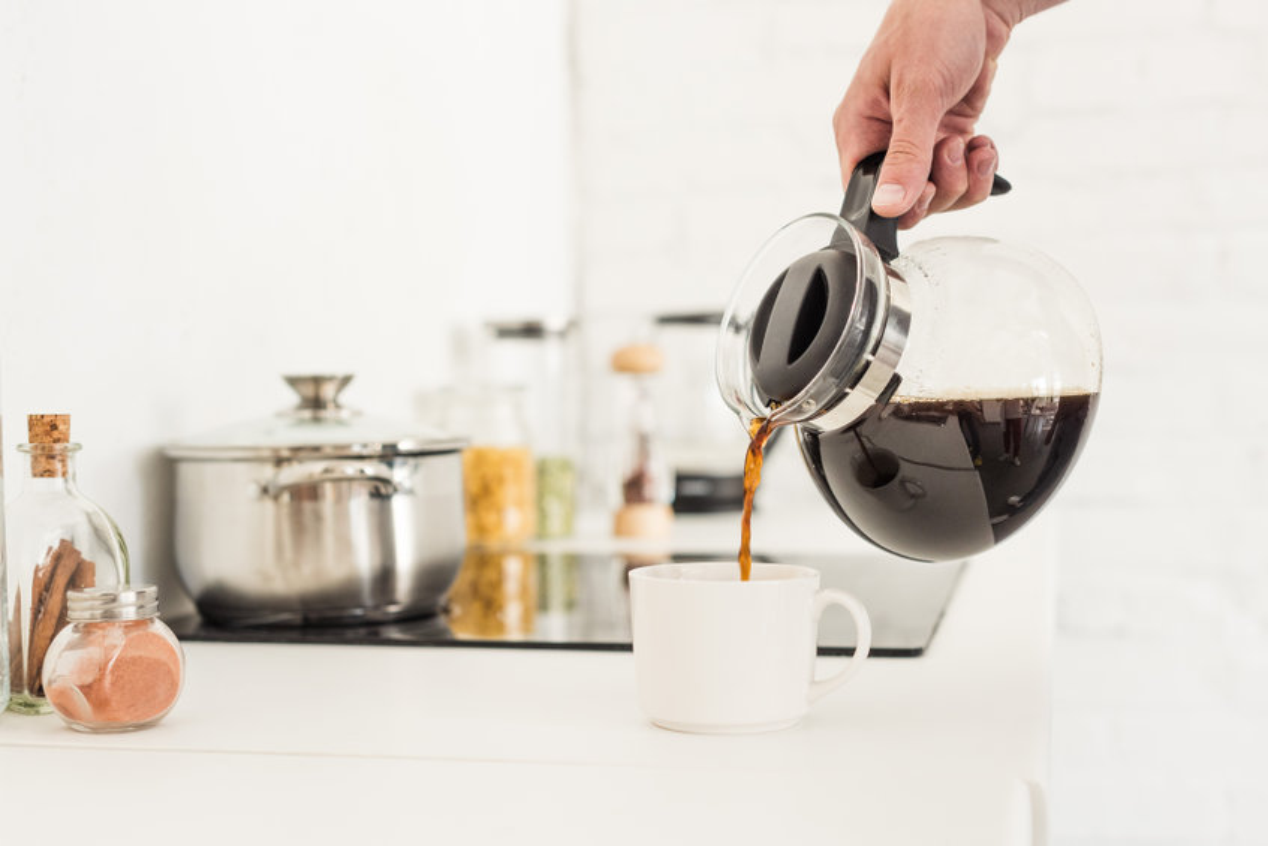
Query: What's farther from the viewpoint: the stainless steel pot seen at [318, 517] or the coffee carafe?
Result: stainless steel pot
Query: The spot at [68, 147] closer than 7.9 feet to the lens?
Result: Yes.
Query: Is it the white ceramic mug or the spot at [3, 68] that's closer to the camera?
Result: white ceramic mug
Query: The white ceramic mug seen at [732, 643] and the coffee carafe seen at [913, 373]: distance (feet)? Just the number.
Result: 0.5
Query: If I'm looking through this camera, how far away is the spot at [228, 69] (feet)? Just the number.
Result: 4.6
Query: camera to the spot at [168, 226] distance pls
[feet] Just the number.
Result: 4.3
